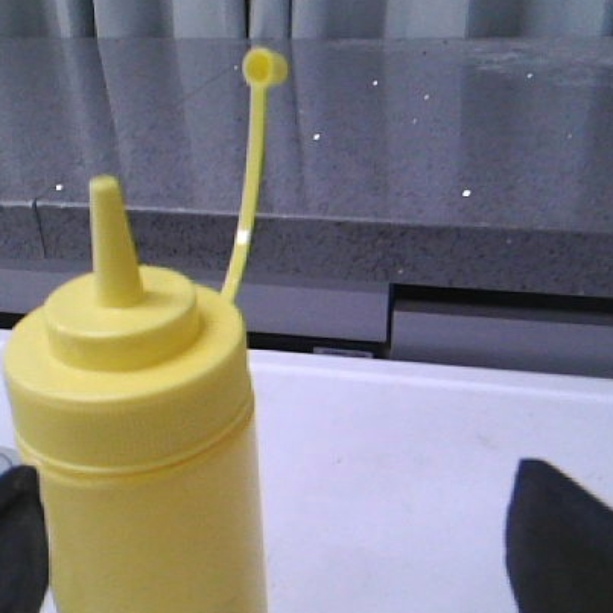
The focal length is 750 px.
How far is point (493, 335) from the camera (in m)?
0.458
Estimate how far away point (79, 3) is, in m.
1.054
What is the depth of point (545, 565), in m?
0.098
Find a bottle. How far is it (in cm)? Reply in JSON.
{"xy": [130, 385], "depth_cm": 16.8}
